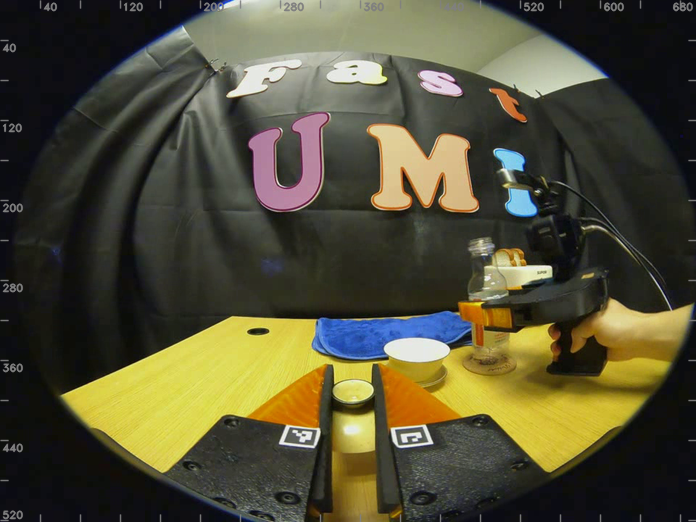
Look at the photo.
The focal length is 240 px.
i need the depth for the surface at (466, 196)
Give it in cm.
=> 59.1 centimetres
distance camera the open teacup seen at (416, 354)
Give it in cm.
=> 25.1 centimetres
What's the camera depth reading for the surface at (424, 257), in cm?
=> 60.8 centimetres
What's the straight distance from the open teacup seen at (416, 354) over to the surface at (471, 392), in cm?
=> 9.5 centimetres
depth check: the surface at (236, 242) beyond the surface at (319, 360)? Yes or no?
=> yes
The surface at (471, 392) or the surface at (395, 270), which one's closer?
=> the surface at (471, 392)
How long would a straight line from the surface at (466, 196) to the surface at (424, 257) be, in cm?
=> 24.4 centimetres
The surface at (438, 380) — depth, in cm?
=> 23.9 centimetres
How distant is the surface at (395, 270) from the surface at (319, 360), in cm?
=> 35.4 centimetres
